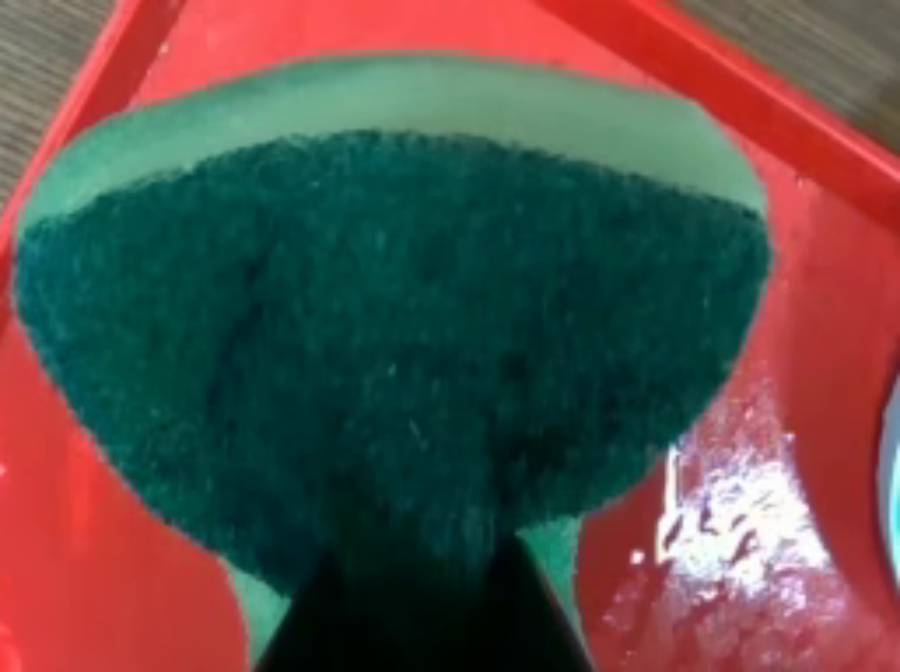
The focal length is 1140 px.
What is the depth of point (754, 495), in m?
0.330
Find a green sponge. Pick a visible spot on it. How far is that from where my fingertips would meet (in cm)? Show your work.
Where the fingertips would meet: pixel (421, 601), depth ≈ 9.5 cm
Green sponge: pixel (397, 264), depth ≈ 8.1 cm
Forward = object depth - fingertip depth = 8.1 - 9.5 = -1.4 cm
Right of the fingertips ≈ -0.2 cm
Down from the fingertips ≈ -2.9 cm
Distance = sqrt(forward^2 + right^2 + down^2) = sqrt((-1.4)^2 + (-0.2)^2 + (-2.9)^2) = 3.2 cm
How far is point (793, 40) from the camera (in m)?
0.317
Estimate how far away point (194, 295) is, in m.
0.083
